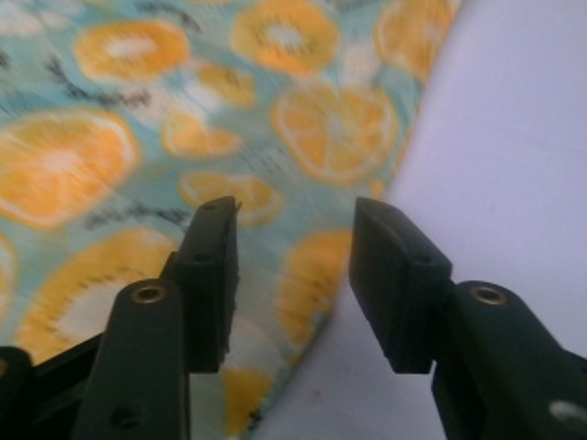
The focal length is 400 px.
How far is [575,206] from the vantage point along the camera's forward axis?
150 millimetres

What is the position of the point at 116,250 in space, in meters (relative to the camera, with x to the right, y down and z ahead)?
(-0.050, 0.009, 0.109)

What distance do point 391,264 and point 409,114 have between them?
0.098 metres

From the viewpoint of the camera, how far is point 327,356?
0.106 m

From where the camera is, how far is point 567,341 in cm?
12.8

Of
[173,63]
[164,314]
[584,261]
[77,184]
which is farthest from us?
[173,63]

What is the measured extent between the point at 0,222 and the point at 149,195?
4.2cm

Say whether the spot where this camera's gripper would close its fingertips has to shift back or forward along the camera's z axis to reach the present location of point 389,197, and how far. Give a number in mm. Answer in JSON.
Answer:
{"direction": "forward", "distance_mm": 23}

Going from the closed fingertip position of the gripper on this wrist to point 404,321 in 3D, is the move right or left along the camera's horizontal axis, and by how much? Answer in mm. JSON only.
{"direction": "right", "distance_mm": 21}

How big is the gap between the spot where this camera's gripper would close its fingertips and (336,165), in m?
0.040

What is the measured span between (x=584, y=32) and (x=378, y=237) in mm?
186

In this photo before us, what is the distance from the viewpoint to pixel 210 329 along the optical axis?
76 millimetres

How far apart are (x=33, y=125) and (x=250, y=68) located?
0.085 meters

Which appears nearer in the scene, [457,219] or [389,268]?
[389,268]

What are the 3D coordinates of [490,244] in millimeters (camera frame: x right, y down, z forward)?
(66, 8, 140)

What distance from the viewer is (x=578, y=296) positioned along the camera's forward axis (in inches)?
5.30

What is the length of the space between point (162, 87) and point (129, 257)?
7.7 centimetres

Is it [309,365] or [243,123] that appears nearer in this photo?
[309,365]

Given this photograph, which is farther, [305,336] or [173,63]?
[173,63]

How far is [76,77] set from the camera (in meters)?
0.150

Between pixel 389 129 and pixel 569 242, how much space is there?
0.073 meters

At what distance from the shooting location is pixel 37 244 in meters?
0.105

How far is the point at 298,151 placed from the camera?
141 millimetres

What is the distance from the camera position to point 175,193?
12.5 cm

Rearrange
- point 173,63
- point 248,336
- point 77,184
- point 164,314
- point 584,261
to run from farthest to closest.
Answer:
point 173,63
point 584,261
point 77,184
point 248,336
point 164,314

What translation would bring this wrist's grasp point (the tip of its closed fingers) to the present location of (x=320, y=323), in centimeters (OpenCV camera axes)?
(0.7, 2.1, -0.8)

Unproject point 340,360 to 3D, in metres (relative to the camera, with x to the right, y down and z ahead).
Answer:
(0.013, 0.041, 0.116)
